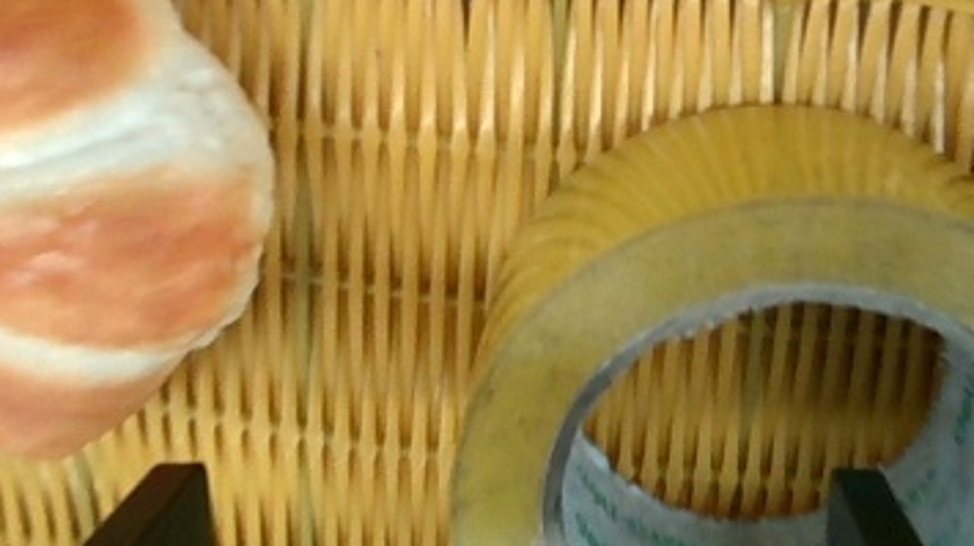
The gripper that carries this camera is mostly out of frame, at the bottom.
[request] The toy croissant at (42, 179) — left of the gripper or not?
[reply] yes
